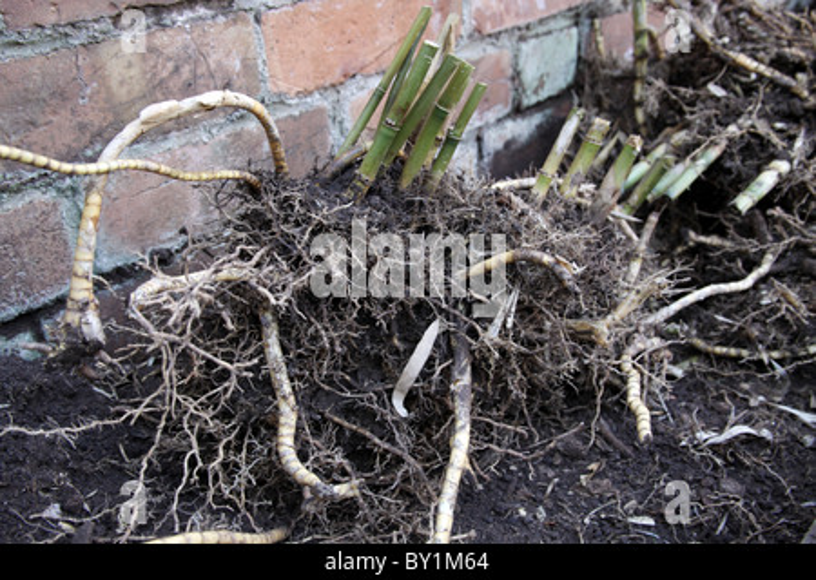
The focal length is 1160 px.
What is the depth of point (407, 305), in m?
0.84
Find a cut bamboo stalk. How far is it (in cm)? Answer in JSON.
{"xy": [392, 124], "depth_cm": 85.5}
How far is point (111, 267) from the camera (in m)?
0.91
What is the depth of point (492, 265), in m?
0.85
